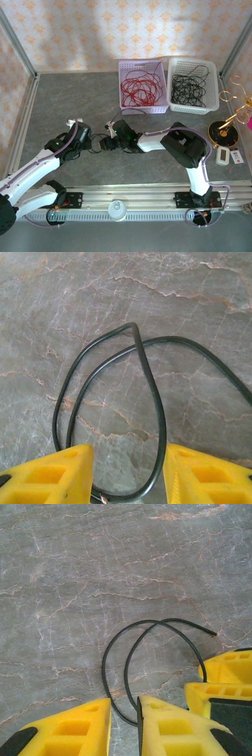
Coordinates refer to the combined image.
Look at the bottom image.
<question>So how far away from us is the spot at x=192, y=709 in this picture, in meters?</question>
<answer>0.164</answer>
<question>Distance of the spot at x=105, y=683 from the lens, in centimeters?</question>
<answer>19.4</answer>
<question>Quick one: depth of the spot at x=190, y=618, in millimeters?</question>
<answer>221</answer>
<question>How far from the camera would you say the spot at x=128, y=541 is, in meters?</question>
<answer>0.231</answer>
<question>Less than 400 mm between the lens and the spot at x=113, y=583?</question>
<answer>Yep</answer>
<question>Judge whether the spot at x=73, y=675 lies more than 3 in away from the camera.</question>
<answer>Yep</answer>
